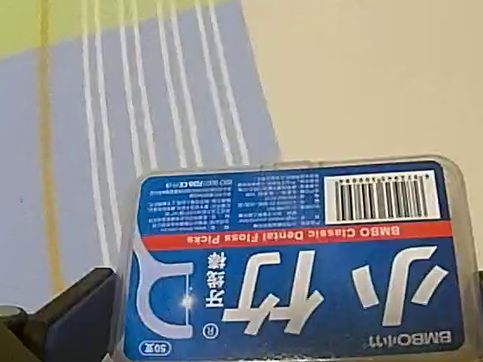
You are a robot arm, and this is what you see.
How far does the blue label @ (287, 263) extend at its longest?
Somewhere around 7.0 centimeters.

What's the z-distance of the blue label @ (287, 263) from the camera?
13.4 centimeters.

